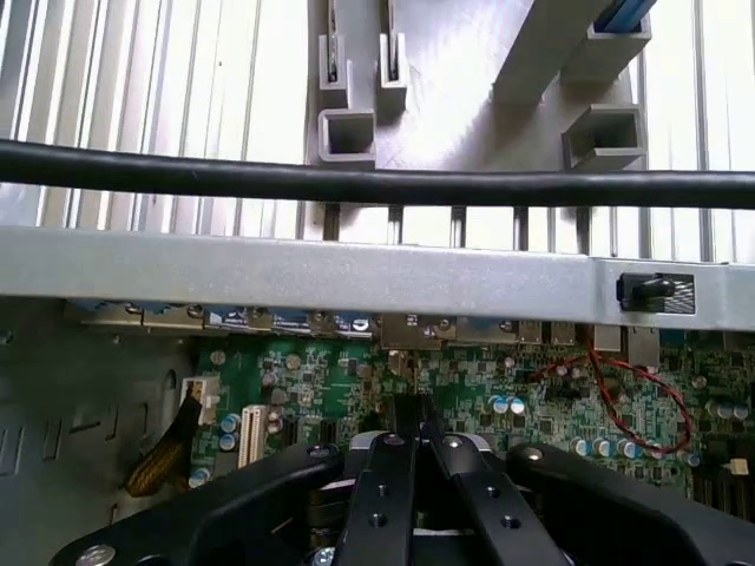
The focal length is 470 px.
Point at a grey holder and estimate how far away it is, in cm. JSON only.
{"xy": [602, 142], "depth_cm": 27.6}
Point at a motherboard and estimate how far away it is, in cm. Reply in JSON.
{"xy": [323, 389], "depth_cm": 25.8}
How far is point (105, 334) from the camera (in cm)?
17.6
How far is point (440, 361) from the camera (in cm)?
26.0
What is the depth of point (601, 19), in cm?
26.0
